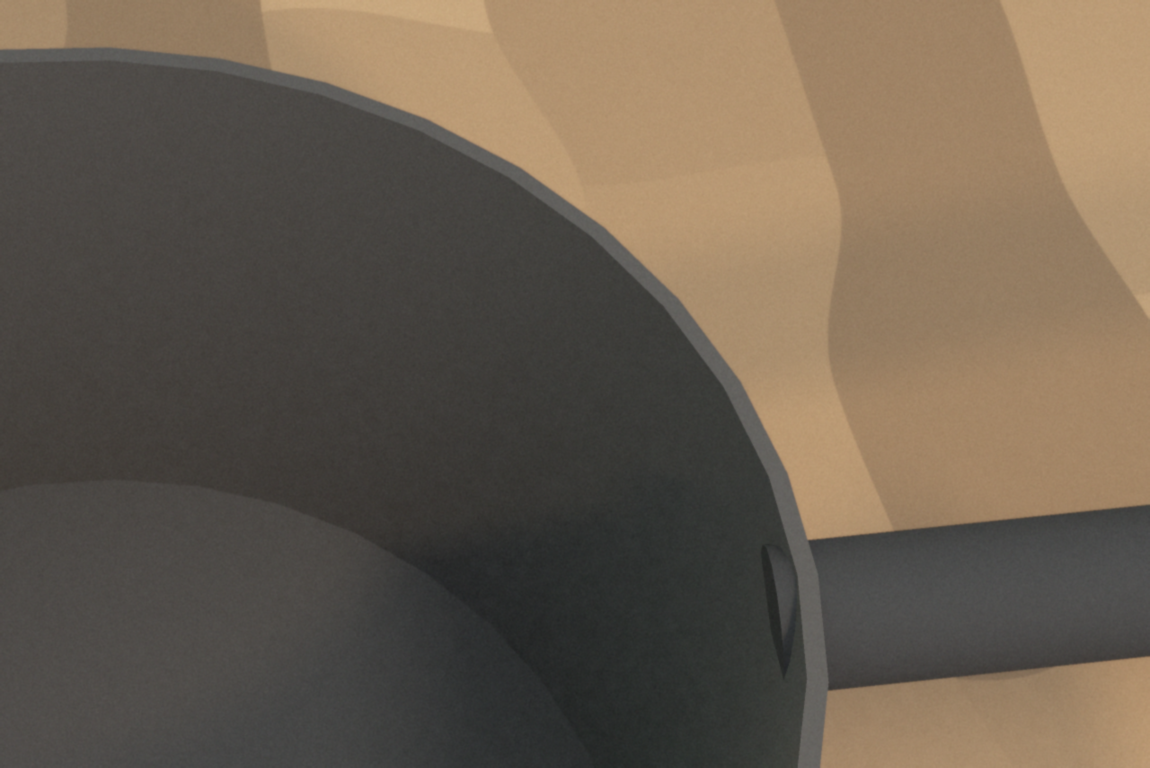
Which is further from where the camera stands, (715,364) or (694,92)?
(694,92)

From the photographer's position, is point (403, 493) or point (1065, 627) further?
point (403, 493)

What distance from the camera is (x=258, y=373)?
41.1 cm

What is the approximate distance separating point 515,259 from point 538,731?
0.335 ft

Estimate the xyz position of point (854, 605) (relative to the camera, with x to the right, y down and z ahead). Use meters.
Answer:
(0.039, 0.031, 0.312)

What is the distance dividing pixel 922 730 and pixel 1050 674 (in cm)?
3.2

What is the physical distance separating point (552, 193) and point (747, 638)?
7.6 cm

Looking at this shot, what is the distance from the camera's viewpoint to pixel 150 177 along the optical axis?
0.374 m

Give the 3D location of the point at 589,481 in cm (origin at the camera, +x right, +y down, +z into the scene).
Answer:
(0.3, 1.7, 37.9)

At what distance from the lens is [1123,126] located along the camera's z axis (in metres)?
0.553

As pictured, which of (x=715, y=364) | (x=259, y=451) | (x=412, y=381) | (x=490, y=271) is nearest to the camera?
(x=715, y=364)

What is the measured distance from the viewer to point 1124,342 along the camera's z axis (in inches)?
20.02

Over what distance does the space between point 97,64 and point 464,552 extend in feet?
0.396

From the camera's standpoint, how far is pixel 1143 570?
1.030ft

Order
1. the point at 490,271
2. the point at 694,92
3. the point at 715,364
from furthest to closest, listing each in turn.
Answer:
the point at 694,92 > the point at 490,271 > the point at 715,364

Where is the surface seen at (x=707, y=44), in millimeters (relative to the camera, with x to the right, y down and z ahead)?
(33, -83, 548)

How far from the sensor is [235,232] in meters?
0.384

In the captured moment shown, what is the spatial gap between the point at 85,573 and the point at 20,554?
0.51 inches

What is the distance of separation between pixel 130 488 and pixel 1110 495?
0.207 metres

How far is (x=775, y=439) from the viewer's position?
1.560 feet

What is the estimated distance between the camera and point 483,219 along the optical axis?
36.1cm

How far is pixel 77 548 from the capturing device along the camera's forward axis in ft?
1.402

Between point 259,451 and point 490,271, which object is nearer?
point 490,271
